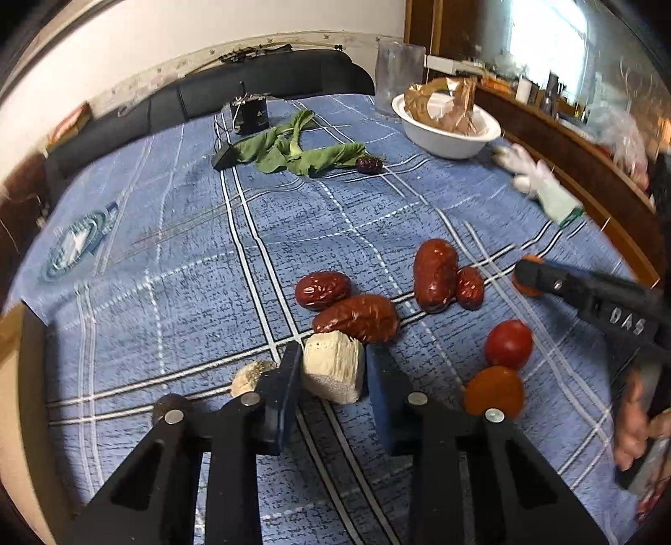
checking depth order, the pale chunk at (334,369) or the surface at (437,265) nearer the camera? Format: JSON Answer: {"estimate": "pale chunk at (334,369)"}
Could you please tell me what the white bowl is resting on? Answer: The blue tablecloth
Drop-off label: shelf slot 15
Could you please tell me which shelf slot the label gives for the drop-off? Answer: Slot 15
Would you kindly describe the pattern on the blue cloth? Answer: It has pale and dark stripes crossing each other over a mottled blue background.
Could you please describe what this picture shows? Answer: A black gripper reaches toward a pale chunk on a table with a blue cloth, surrounded by wrinkled reddish-brown fruits, small red and orange round items, green leaves and a white bowl, with another black gripper at the right.
